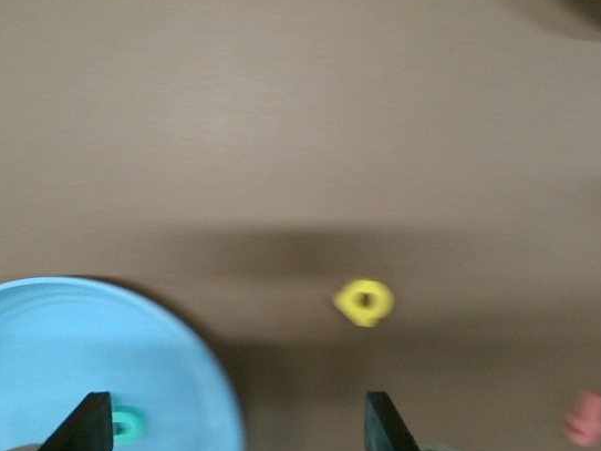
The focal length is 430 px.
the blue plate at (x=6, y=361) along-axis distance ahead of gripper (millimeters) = 92
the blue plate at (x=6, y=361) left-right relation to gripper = left
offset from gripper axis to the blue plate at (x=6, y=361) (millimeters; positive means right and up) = (-148, -20)
